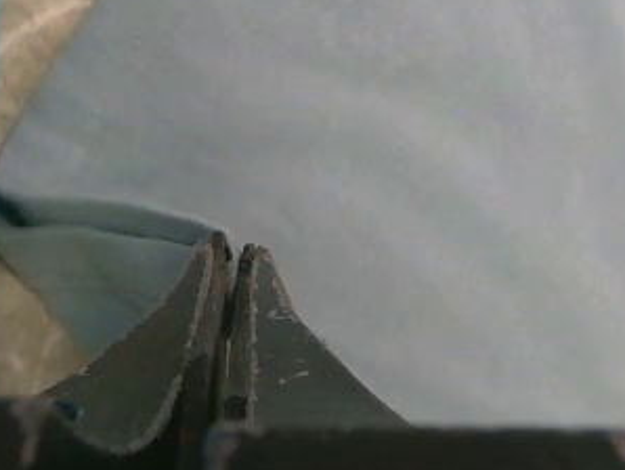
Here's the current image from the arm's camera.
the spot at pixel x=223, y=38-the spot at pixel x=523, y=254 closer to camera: spot at pixel x=223, y=38
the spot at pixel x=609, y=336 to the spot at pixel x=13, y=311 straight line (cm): 22
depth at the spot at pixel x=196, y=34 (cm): 24
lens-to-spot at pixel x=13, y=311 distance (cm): 22
